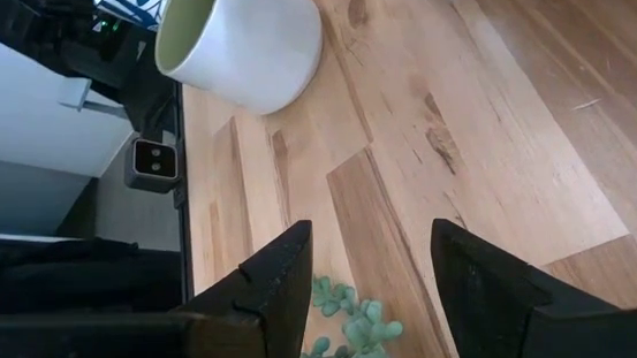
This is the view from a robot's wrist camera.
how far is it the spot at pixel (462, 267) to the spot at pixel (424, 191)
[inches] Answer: That's roughly 5in.
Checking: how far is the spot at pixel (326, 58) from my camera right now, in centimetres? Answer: It's 28cm away.
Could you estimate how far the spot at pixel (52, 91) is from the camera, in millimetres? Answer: Its depth is about 2657mm.
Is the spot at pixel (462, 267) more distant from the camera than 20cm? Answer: No
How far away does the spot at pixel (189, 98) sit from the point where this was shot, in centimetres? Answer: Approximately 44cm.
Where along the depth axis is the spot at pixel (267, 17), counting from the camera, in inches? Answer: Looks like 9in.
